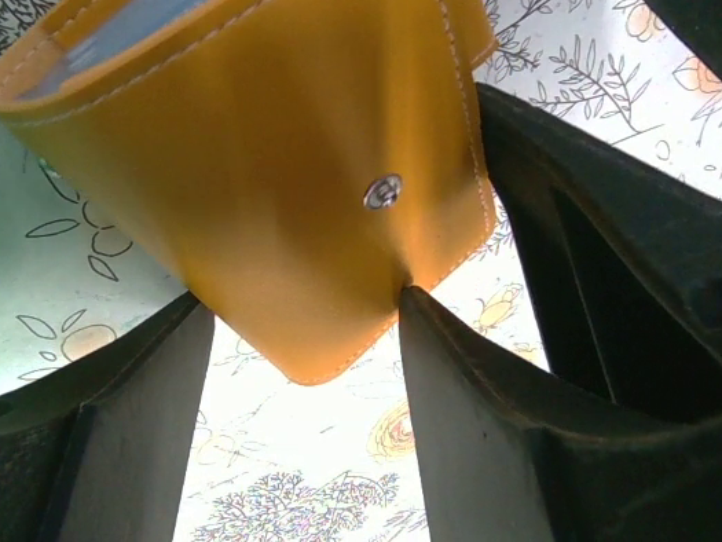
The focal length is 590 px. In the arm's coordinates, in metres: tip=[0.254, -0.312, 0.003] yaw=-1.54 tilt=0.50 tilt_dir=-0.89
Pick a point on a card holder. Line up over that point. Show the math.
Card holder: at (263, 132)
Where the gripper would land: (303, 292)
Gap right in the image ≈ -0.017 m
Gap up in the image ≈ 0.058 m
Image right, in the arm's axes = (cos(yaw), sin(yaw)) = (cos(-1.54), sin(-1.54)) = (0.031, -1.000)
Image up, in the arm's axes = (-sin(yaw), cos(yaw)) = (1.000, 0.031)
Move = gap right · image right + gap up · image up = -0.017 · (0.031, -1.000) + 0.058 · (1.000, 0.031) = (0.057, 0.019) m
New position = tip + move = (0.254, -0.312) + (0.057, 0.019) = (0.311, -0.293) m
Distance to move = √(0.057² + 0.019²) = 0.060 m
Lined up already (within 0.02 m)? 0.060 ≥ 0.02, so no
